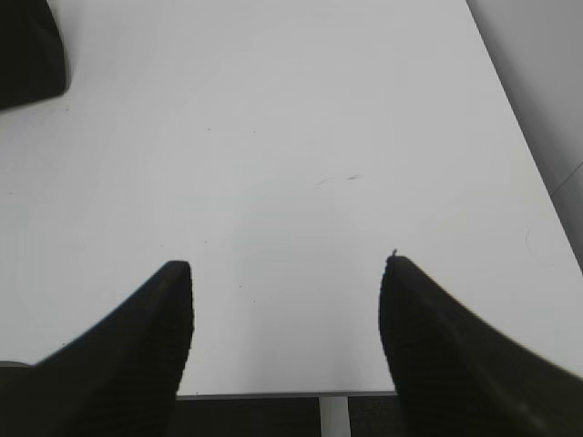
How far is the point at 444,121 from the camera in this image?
428mm

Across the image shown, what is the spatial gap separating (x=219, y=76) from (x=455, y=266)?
0.931ft

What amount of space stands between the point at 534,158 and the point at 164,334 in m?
0.47

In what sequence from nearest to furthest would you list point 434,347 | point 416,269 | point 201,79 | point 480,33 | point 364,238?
point 434,347
point 416,269
point 364,238
point 201,79
point 480,33

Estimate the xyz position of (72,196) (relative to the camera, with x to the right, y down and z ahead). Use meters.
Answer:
(-0.182, -0.005, 0.371)

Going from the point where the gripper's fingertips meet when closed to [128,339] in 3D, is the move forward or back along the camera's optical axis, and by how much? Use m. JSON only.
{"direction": "back", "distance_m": 0.041}

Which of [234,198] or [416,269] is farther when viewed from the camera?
[234,198]

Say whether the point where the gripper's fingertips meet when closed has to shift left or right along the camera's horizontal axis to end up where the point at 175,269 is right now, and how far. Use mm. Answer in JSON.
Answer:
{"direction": "left", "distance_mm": 28}

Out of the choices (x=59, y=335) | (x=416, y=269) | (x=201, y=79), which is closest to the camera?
(x=416, y=269)

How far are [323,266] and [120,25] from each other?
0.34m

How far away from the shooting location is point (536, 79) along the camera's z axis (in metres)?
0.46

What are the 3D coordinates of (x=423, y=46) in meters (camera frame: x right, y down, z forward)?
(0.138, -0.165, 0.479)

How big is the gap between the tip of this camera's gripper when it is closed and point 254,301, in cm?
21.8

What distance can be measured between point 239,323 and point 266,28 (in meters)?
0.32

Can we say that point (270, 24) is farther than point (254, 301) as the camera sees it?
Yes

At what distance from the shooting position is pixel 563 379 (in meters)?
0.07

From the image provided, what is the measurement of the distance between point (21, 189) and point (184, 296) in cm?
33.1

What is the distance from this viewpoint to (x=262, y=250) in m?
0.35

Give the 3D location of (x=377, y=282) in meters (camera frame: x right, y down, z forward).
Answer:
(0.065, 0.062, 0.343)

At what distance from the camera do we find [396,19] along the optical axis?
0.50m

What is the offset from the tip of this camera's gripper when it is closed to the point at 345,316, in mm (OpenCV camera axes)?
(40, 59, 208)

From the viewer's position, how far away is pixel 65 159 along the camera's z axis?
1.276ft

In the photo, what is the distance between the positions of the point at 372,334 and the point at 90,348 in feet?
0.89

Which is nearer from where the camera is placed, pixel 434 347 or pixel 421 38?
pixel 434 347

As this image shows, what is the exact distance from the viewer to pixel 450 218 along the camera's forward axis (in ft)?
1.23

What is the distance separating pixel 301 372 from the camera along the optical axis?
309 millimetres

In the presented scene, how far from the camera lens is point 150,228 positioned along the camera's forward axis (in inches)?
14.12
